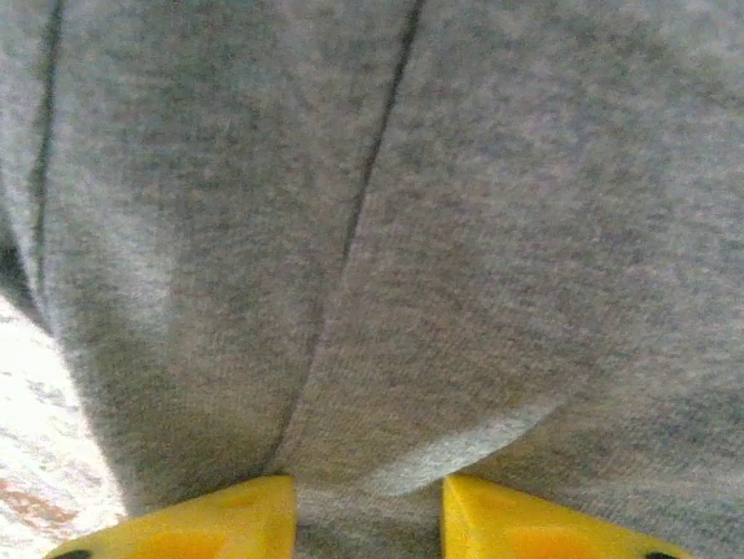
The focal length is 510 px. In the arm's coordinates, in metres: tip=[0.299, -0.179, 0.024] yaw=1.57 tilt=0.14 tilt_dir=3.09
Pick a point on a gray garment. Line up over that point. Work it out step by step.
Gray garment: pixel (455, 195)
Spot straight below the gripper: (364, 482)
Gap right in the picture ~ 0.015 m
Gap up in the picture ~ 0.054 m
Picture right, in the arm's axes = (cos(yaw), sin(yaw)) = (cos(1.57), sin(1.57)) = (0.001, 1.000)
Picture up, in the arm's axes = (-sin(yaw), cos(yaw)) = (-1.000, 0.001)
Move = gap right * picture right + gap up * picture up = 0.015 * (0.001, 1.000) + 0.054 * (-1.000, 0.001) = (-0.054, 0.015) m
Goal = tip + move = (0.299, -0.179) + (-0.054, 0.015) = (0.245, -0.164) m
Distance to move = sqrt((-0.054)**2 + 0.015**2) = 0.056 m
Already lined up (within 0.02 m)? 0.056 >= 0.02, so no
